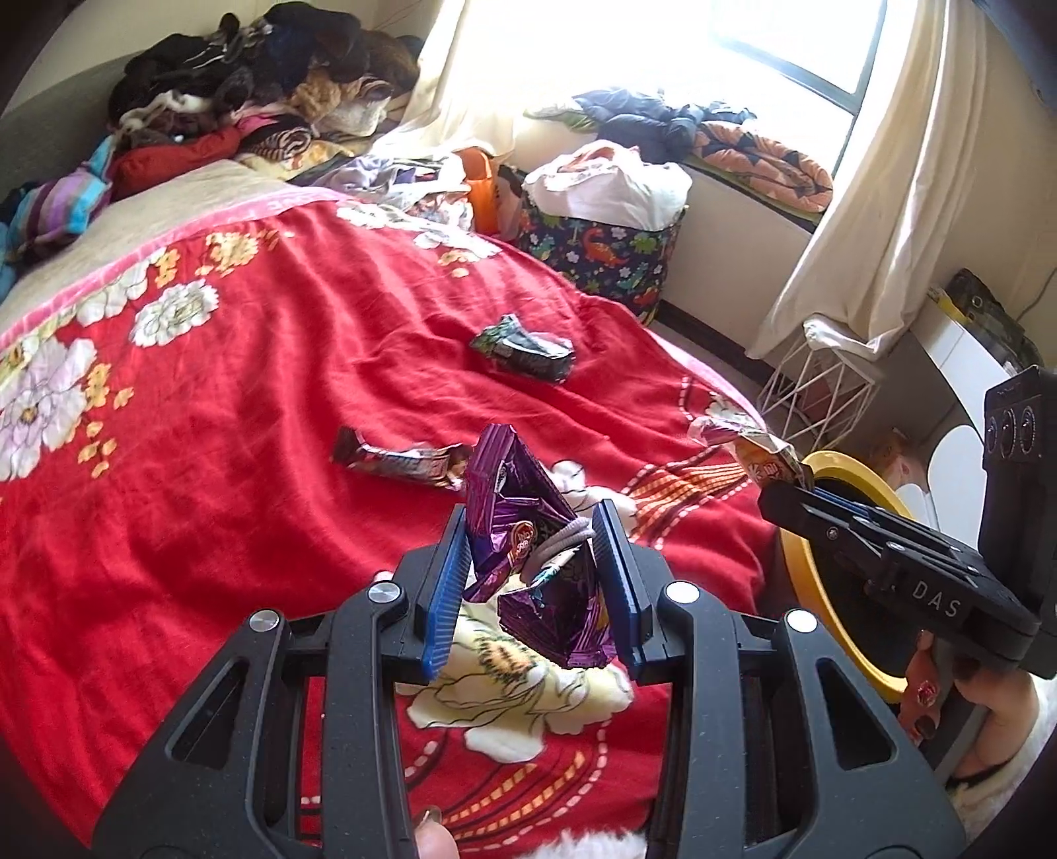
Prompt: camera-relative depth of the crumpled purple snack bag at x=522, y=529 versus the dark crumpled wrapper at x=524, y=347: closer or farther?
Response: Closer

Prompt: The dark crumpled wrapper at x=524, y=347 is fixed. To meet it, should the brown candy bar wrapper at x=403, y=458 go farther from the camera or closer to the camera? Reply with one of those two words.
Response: Farther

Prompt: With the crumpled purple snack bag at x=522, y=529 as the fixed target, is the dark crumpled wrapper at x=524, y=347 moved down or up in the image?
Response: Down

